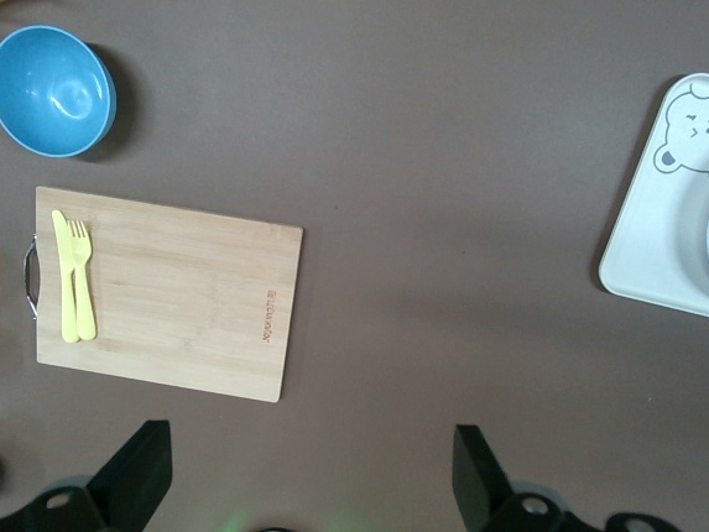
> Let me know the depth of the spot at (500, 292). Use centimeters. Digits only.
61
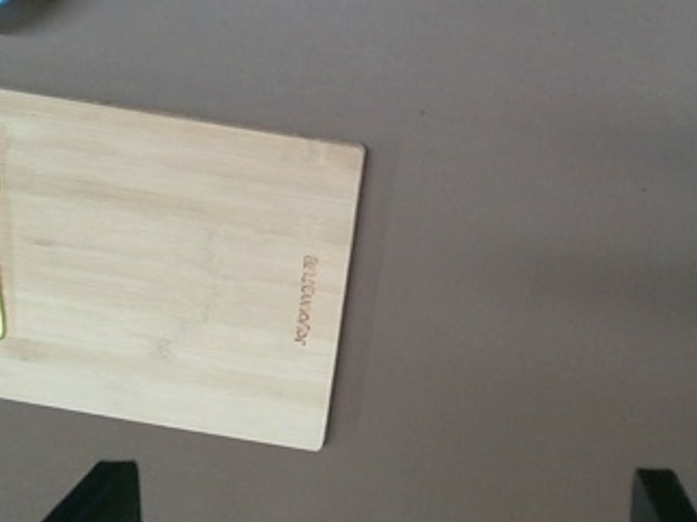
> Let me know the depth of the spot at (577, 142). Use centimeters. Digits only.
57
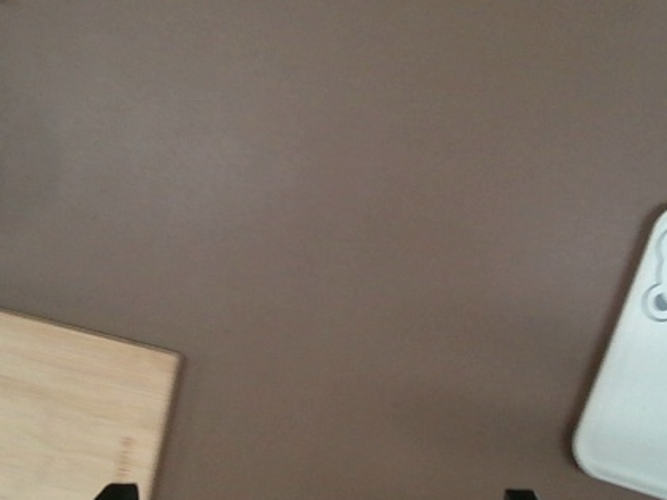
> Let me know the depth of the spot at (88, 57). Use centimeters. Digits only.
56
